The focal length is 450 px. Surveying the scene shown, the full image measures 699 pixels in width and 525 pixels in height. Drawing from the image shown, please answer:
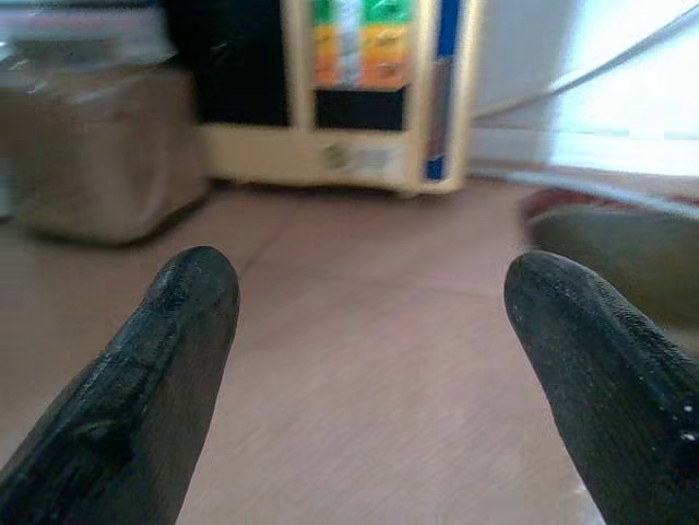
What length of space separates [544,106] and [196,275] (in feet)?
1.49

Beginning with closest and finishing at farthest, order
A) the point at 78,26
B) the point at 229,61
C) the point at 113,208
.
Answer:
the point at 78,26 < the point at 113,208 < the point at 229,61

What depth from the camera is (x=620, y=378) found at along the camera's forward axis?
0.216 feet

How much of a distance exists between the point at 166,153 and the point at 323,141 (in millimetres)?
112

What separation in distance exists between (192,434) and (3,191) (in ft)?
1.02

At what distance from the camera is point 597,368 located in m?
0.07

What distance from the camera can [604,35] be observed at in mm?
409

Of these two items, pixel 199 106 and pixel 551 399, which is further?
pixel 199 106

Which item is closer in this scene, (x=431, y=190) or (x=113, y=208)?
(x=113, y=208)

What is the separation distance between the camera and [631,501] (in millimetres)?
64

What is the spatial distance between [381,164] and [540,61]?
220mm

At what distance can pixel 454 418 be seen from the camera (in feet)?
0.62

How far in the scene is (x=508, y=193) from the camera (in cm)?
40.1

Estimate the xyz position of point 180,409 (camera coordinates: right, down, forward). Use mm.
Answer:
(-27, 23, 68)

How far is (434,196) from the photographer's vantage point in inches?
15.34

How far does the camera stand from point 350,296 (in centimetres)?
26.4

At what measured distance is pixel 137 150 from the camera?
0.917ft

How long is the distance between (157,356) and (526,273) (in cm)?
7.5

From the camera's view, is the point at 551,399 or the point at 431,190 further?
the point at 431,190

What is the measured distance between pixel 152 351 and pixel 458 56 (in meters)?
0.30

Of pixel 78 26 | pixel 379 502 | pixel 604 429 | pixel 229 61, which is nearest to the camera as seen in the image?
pixel 604 429

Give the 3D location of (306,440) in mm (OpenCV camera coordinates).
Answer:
(-19, 73, 181)

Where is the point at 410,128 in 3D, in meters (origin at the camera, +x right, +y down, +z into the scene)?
(0.042, -0.098, 0.324)
